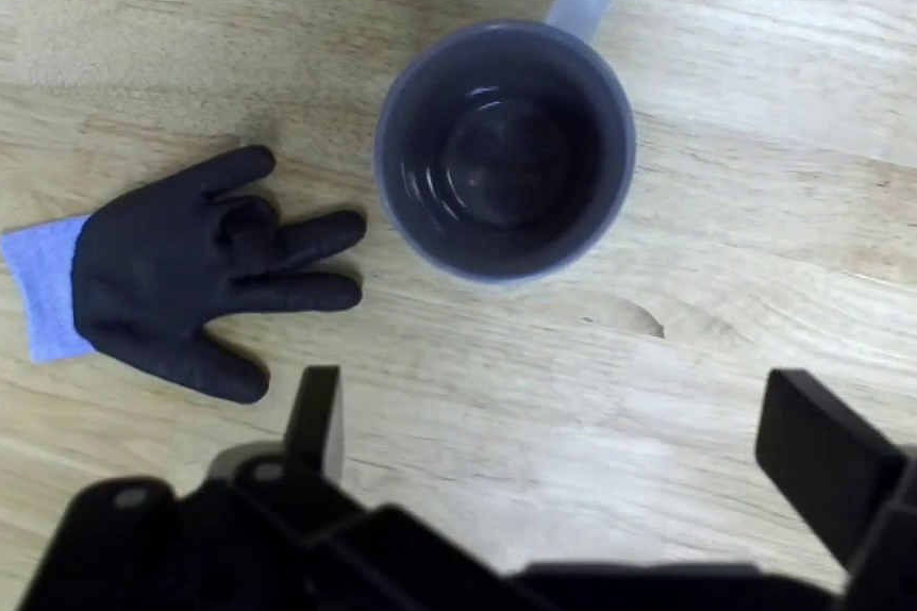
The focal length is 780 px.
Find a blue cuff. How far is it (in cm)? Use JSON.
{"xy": [34, 247], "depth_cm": 41.2}
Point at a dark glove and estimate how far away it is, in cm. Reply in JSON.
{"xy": [189, 260], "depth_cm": 38.9}
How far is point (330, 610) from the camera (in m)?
0.096
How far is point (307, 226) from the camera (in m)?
0.385
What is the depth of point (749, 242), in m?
0.368
